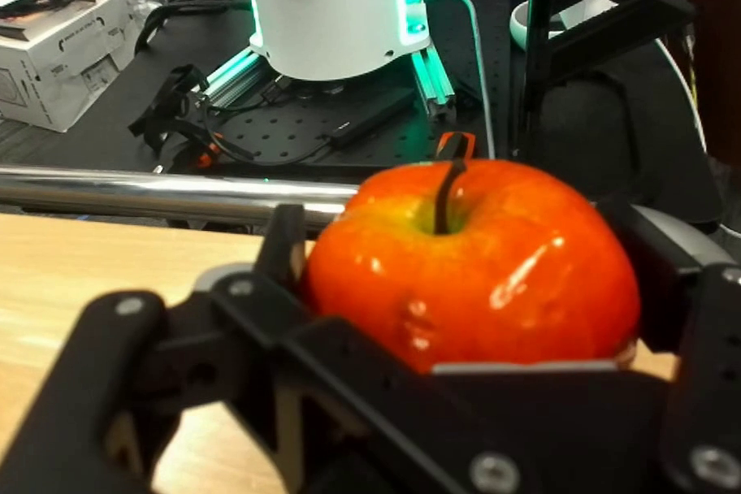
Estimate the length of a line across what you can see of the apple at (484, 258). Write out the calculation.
Real size ≈ 7.1 cm
Edges: (307, 271), (623, 249)
Size in the image = √((623 − 307)² + (271 − 249)²) = 317 px
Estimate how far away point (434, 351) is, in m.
0.117
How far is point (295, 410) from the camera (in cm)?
9.7
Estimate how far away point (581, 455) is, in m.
0.078
